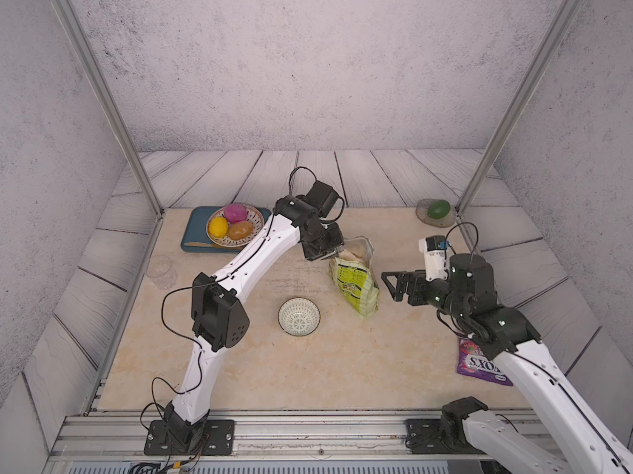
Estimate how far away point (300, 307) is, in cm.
93.7
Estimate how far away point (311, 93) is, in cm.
94.0
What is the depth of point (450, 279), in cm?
58.3
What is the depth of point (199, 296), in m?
0.547
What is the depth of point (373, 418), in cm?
79.0
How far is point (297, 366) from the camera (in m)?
0.855
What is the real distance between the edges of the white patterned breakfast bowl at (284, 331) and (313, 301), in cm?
11.8
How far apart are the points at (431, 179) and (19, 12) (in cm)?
121.0
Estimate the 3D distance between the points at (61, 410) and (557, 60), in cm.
149.5
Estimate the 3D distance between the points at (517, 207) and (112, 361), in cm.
125.1
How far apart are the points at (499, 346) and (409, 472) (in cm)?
42.1
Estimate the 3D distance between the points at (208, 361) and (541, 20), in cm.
110.4
